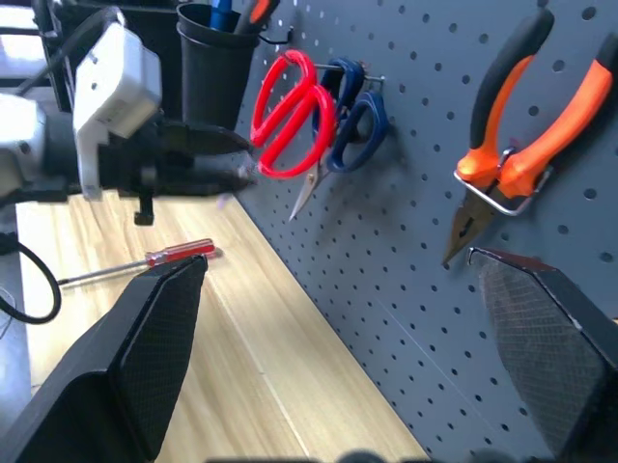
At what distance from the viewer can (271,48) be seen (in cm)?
41.5

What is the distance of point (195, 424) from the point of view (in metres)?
0.327

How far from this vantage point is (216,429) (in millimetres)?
328

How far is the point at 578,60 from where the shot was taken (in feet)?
0.600

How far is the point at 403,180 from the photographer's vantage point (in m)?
0.293

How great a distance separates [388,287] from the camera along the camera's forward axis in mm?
336

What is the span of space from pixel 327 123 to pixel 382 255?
127mm

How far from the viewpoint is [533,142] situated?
20.6 cm

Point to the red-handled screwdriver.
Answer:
(179, 252)

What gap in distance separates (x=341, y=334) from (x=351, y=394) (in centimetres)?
6.5

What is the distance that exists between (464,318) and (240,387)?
0.215 meters

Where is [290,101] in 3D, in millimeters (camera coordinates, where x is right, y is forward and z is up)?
(-10, 267, 92)

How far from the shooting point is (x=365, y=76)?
299mm

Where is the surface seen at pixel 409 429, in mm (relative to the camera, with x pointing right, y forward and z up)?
(98, 349, -184)

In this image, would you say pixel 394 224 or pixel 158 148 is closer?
pixel 158 148

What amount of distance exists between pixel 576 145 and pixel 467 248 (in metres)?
0.091

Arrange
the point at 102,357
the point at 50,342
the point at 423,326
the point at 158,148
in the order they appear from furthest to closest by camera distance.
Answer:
the point at 50,342, the point at 423,326, the point at 158,148, the point at 102,357

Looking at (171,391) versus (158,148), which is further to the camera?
(158,148)
